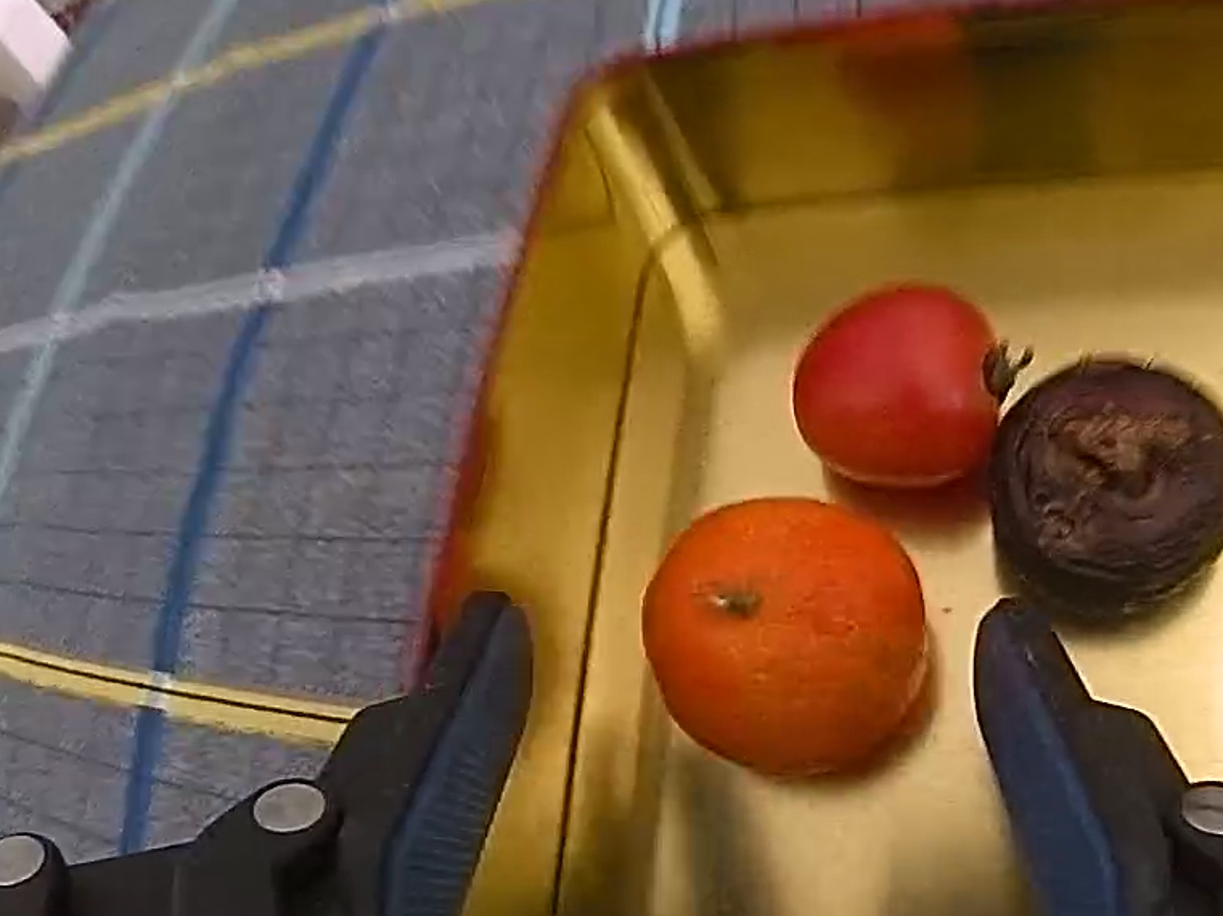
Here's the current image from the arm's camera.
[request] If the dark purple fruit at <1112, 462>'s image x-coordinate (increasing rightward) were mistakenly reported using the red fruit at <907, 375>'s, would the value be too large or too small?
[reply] too small
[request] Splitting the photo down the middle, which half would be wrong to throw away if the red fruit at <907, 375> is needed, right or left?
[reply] right
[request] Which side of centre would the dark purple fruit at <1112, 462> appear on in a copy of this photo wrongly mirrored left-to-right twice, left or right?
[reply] right
